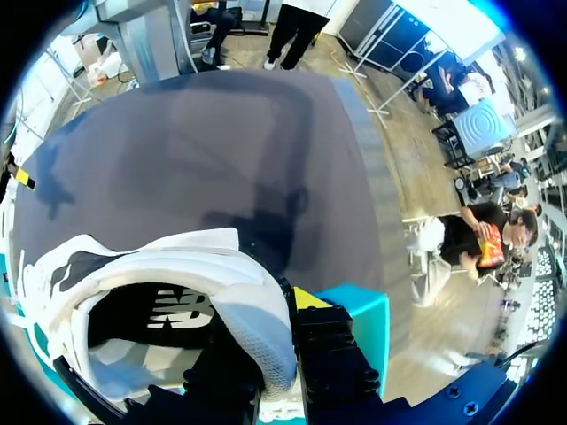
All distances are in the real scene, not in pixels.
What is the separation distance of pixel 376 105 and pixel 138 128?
2.216 meters

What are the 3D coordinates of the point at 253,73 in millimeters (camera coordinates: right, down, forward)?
(-85, -429, 438)

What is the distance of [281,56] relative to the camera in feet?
4.598

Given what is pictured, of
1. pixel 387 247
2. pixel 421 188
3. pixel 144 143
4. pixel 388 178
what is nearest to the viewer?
pixel 144 143

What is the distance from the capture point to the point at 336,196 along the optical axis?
429 mm

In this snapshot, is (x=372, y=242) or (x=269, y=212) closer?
(x=269, y=212)

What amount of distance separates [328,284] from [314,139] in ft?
1.153

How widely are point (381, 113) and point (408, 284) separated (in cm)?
194.4

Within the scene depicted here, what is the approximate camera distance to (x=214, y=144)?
0.378 m

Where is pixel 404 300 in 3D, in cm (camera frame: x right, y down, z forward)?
(37.0, 25.4, 43.8)

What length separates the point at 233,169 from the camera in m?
0.381

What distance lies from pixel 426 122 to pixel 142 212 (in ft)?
10.974

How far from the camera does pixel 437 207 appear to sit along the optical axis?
1.638 meters

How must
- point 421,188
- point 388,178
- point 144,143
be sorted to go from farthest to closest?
point 421,188 → point 388,178 → point 144,143

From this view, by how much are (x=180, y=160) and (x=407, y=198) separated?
183.7 cm

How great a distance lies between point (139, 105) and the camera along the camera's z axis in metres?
0.341

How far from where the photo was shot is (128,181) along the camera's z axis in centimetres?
31.6

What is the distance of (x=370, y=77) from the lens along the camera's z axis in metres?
1.794

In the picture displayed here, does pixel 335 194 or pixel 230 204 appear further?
pixel 335 194

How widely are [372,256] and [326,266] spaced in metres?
0.137

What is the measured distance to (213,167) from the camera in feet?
1.217

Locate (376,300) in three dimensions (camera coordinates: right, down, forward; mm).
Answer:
(158, 139, 261)
